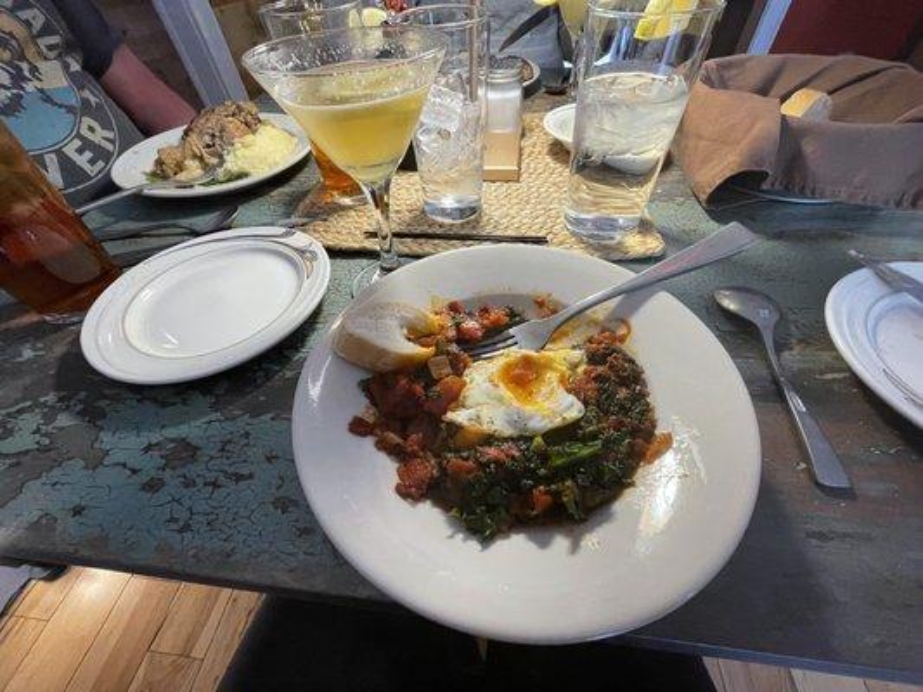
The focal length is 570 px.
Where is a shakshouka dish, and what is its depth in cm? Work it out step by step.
Pixel: (501, 414)
Endpoints: (335, 348), (653, 459)
Size in pixels = sqrt((653 - 335)^2 + (459 - 348)^2) = 337 px
Real size: about 19.3 cm
Distance from the camera = focal length * real size / size in pixels = 570 * 19.3 / 337 = 32.6 cm
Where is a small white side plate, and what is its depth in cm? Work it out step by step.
Pixel: (205, 307)
Endpoints: (83, 352), (328, 260)
Size in pixels = sqrt((328 - 83)^2 + (352 - 260)^2) = 262 px
Real size: about 18.6 cm
Distance from the camera = focal length * real size / size in pixels = 570 * 18.6 / 262 = 40.5 cm
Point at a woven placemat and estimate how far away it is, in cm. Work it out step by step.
Pixel: (496, 215)
Endpoints: (302, 215), (648, 225)
Size in pixels = sqrt((648 - 302)^2 + (225 - 215)^2) = 346 px
Real size: about 31.2 cm
Distance from the camera = focal length * real size / size in pixels = 570 * 31.2 / 346 = 51.4 cm
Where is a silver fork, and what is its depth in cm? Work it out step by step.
Pixel: (643, 281)
Endpoints: (473, 357), (750, 232)
Size in pixels = sqrt((750 - 473)^2 + (357 - 232)^2) = 304 px
Real size: about 19.8 cm
Distance from the camera = focal length * real size / size in pixels = 570 * 19.8 / 304 = 37.1 cm
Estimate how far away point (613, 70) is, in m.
0.43
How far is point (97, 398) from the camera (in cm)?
36.9
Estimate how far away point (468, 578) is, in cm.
24.9
